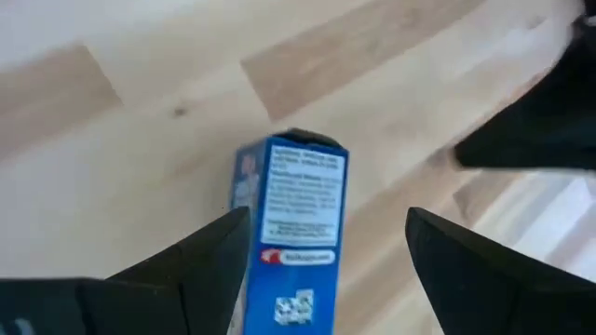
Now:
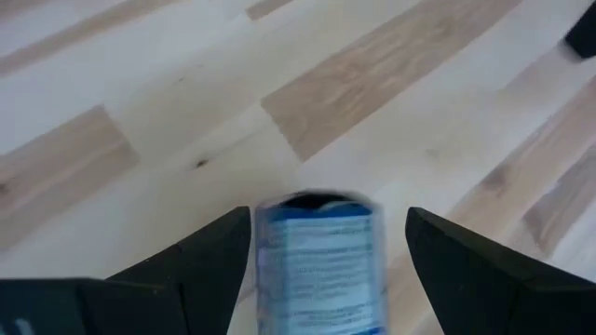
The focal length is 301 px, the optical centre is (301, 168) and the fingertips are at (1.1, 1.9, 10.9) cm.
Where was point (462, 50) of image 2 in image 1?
[425, 41]
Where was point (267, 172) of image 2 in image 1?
[242, 126]
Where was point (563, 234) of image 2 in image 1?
[485, 209]
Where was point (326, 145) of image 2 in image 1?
[296, 109]
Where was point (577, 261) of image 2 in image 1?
[492, 231]
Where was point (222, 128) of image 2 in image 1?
[203, 82]
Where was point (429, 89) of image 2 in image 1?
[393, 72]
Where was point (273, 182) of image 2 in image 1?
[248, 133]
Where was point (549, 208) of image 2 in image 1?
[477, 188]
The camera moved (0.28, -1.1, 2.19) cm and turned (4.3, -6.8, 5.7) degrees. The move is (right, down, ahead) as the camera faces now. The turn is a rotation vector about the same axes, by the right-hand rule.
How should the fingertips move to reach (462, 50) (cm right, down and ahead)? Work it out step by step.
In image 1: (425, 41)
Lens distortion: small, but there's too little parallax to triangulate reliably
Depth by eye ≈ 22.2 cm
Right of the camera ≈ 12.0 cm
Down from the camera ≈ -8.8 cm
Offset = (right, down, depth) - fingertips = (12.0, -8.8, 22.2) - (1.1, 1.9, 10.9) = (10.9, -10.7, 11.3) cm
Between the fingers? no
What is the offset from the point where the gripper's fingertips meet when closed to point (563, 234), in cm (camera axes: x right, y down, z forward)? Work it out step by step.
In image 1: (485, 209)
Lens distortion: small
With the camera's turn undone = (485, 209) rotated by (-4.3, 6.8, -5.7) degrees = (546, 215)
Parallax in y = 215 - 234 = -19 px
Pixels from centre = 215 - 168 = 47 px
Depth = (focal length · move down - pixels from centre · move ahead) / parallax = (301 · (-1.1) - 47 · 2.19) / (-19) = (-331.1 - 102.93) / (-19) = -434.03 / (-19) = 22.8 cm
Right of the camera ≈ 20.1 cm
Down from the camera ≈ 5.1 cm
Offset = (right, down, depth) - fingertips = (20.1, 5.1, 22.8) - (1.1, 1.9, 10.9) = (19.0, 3.2, 11.9) cm
Between the fingers? no
